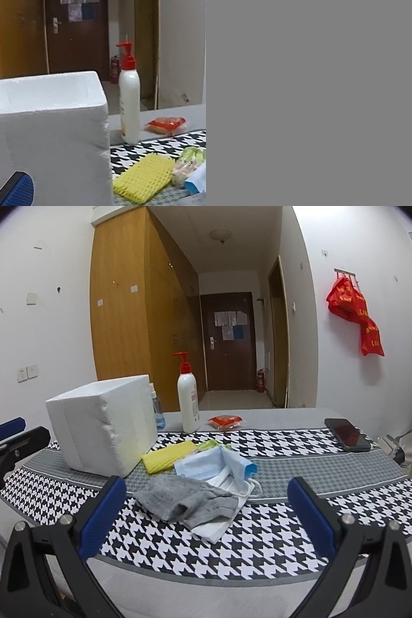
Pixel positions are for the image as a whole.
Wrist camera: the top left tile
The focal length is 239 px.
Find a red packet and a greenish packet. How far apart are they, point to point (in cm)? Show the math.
Red packet: pixel (166, 125), depth ≈ 51.2 cm
Greenish packet: pixel (191, 159), depth ≈ 36.7 cm
Gap in the image plane ≈ 4.8 cm
Depth gap = 51.2 − 36.7 = 14.5 cm
Total distance = √(gap in the image plane² + depth gap²) = √(4.8² + 14.5²) = 15.3 cm
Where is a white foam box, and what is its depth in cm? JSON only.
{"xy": [36, 148], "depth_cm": 22.1}
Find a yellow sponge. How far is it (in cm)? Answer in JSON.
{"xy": [143, 177], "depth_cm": 34.6}
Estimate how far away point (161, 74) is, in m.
2.248
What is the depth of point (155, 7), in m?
2.217
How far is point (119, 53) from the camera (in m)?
3.958
